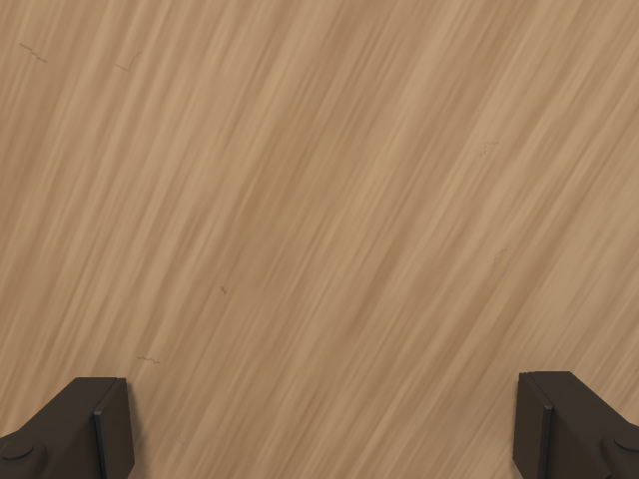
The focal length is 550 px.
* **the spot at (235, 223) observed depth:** 11.3 centimetres.
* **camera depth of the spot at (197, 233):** 11.3 centimetres.
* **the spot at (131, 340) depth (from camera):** 11.8 centimetres.
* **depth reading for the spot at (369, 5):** 10.4 centimetres.
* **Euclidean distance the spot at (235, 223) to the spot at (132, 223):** 2.1 centimetres.
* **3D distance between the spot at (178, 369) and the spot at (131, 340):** 1.2 centimetres.
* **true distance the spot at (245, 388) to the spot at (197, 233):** 3.6 centimetres.
